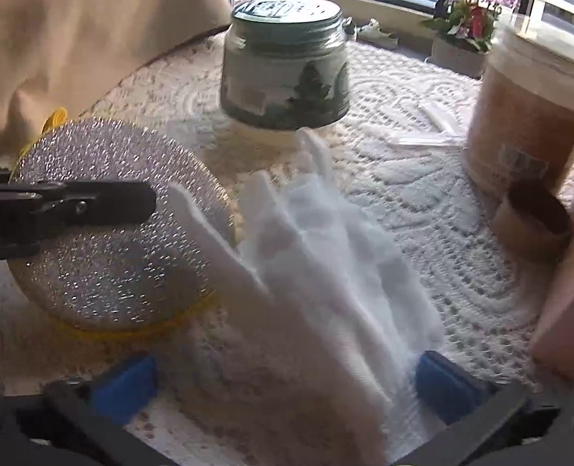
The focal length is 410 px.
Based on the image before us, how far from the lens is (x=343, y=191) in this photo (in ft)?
0.736

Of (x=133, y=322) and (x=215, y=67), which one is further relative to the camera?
(x=215, y=67)

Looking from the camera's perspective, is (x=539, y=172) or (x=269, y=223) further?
(x=539, y=172)

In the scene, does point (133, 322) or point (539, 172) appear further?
point (539, 172)

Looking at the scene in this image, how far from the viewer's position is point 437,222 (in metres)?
0.209

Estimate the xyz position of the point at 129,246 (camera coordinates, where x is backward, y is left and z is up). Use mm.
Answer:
(-148, 60, -5)

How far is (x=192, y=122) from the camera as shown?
276 mm

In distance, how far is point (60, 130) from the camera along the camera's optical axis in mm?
154

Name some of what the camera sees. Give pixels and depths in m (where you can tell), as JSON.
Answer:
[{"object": "glittery round scrubber", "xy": [115, 273], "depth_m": 0.145}, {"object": "lace cover", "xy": [417, 175]}, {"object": "brown jar", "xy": [537, 109], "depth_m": 0.177}, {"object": "white cloth", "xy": [334, 263], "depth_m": 0.125}, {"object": "green-lidded jar", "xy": [285, 65], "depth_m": 0.211}]

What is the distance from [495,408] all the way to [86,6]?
35.1 cm

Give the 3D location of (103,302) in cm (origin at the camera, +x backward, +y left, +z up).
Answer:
(-14.3, 7.0, -2.6)

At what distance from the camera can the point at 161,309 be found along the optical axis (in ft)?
0.497

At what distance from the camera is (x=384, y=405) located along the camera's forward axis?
0.391 feet

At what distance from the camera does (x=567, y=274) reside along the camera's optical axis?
0.152 m

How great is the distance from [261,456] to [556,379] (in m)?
0.131

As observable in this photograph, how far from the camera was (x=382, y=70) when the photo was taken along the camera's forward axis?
346mm

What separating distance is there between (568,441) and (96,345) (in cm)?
16.7

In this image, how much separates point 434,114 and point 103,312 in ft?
0.873
